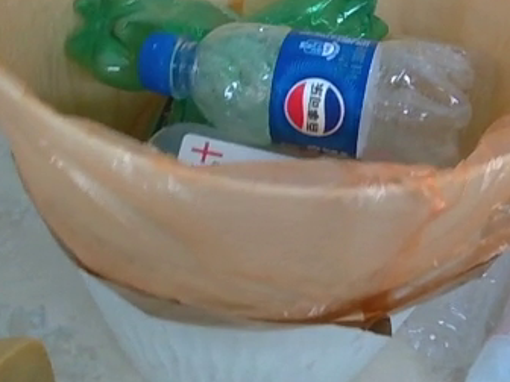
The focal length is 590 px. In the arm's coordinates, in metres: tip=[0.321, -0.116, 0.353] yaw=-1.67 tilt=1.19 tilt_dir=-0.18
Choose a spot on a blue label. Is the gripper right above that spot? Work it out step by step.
Blue label: pixel (314, 94)
Where the gripper would land: below the picture
Gap right in the picture: about 0.004 m
Gap up in the picture: about 0.152 m
Picture right, in the arm's axes = (cos(yaw), sin(yaw)) = (cos(-1.67), sin(-1.67)) = (-0.099, -0.995)
Picture up, in the arm's axes = (-sin(yaw), cos(yaw)) = (0.995, -0.099)
Move = gap right * picture right + gap up * picture up = 0.004 * (-0.099, -0.995) + 0.152 * (0.995, -0.099) = (0.151, -0.019) m
New position = tip + move = (0.321, -0.116) + (0.151, -0.019) = (0.472, -0.135) m
Distance to move = sqrt(0.151^2 + (-0.019)^2) = 0.152 m
Lined up (within 0.02 m)? 0.152 >= 0.02, so no
